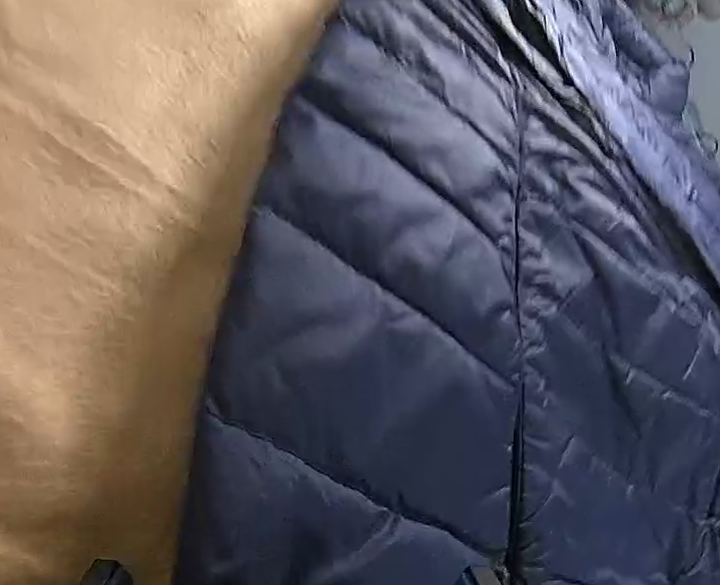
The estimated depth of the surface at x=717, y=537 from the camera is 263 mm.
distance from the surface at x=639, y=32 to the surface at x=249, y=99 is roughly 618 mm
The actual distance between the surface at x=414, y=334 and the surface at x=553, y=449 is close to 76 mm.
